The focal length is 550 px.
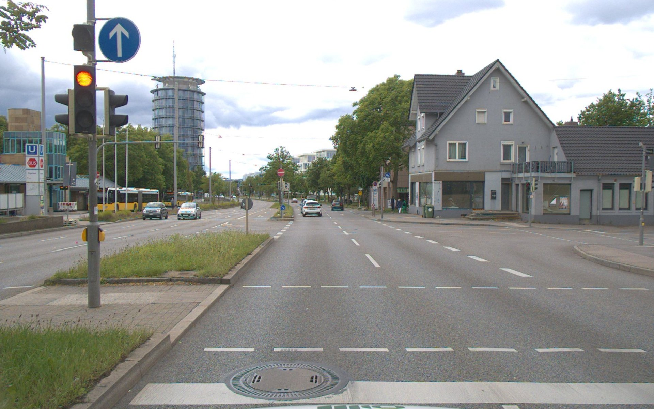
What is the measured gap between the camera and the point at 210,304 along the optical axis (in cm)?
776

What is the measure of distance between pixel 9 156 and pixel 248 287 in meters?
63.9

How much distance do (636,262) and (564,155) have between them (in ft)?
100

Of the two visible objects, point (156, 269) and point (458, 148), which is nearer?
point (156, 269)

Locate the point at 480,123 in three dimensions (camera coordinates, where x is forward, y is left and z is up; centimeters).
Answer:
(4393, -1179, 592)

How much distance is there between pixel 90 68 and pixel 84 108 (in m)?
0.54

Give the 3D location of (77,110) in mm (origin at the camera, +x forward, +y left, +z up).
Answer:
(7426, 3447, 1165)

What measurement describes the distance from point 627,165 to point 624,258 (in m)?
29.9

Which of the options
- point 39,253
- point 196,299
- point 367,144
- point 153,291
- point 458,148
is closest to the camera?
point 196,299

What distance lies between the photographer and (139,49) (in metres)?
7.51

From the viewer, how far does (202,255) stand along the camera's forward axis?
11148mm

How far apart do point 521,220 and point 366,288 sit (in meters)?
34.4

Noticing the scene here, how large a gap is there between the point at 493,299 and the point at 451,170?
36.0 m

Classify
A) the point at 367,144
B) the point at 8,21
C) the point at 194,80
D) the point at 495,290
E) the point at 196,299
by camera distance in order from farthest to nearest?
1. the point at 367,144
2. the point at 194,80
3. the point at 495,290
4. the point at 196,299
5. the point at 8,21

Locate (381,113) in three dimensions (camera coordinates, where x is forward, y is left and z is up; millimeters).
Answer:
(59914, -5389, 9070)

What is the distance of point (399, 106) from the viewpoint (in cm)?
5883

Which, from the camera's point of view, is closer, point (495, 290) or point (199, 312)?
point (199, 312)

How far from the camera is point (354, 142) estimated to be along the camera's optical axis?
201 feet

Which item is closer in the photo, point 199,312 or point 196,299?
point 199,312

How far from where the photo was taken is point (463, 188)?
50.7 meters

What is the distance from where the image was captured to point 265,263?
13.5m

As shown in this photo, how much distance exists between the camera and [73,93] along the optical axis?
24.3 ft

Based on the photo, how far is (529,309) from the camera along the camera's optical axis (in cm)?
808
